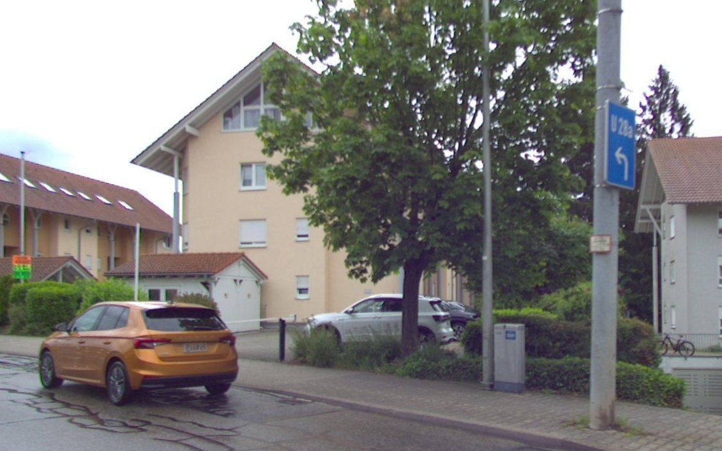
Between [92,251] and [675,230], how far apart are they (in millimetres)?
45482

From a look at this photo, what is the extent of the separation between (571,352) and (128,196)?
212 ft

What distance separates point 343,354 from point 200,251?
829 inches

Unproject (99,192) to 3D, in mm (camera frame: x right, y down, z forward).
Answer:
(-24673, -2848, 63986)

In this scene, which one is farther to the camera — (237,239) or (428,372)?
(237,239)

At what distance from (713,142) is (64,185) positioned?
5237 cm

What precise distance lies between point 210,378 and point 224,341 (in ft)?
1.76

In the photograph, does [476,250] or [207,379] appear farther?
[476,250]

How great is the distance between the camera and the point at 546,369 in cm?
976

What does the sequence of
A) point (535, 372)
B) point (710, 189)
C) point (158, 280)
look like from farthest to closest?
point (710, 189) > point (158, 280) > point (535, 372)

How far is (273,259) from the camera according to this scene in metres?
31.5

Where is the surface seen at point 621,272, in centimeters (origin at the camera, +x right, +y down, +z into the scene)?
(292, 50, 689)

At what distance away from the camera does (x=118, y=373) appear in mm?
9012

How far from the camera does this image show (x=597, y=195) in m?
6.95

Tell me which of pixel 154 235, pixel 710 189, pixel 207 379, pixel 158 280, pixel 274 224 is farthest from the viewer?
pixel 154 235

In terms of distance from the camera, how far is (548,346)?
11.4 metres

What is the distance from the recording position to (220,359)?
28.7 feet

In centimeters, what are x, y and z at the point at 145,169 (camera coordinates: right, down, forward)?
(-1074, -266, 3369)

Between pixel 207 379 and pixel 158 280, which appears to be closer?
pixel 207 379

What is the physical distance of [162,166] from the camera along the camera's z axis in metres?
34.1

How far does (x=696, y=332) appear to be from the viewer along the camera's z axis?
3342cm

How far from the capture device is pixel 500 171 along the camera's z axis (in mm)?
15409

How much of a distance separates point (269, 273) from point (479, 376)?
71.4 ft
